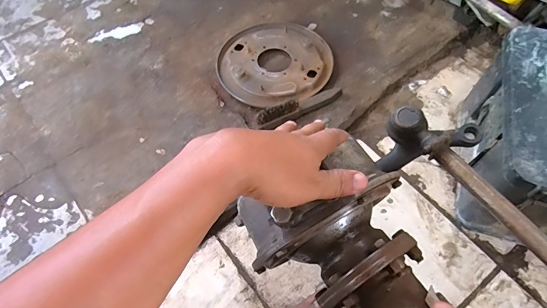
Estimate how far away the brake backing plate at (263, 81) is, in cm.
93.5
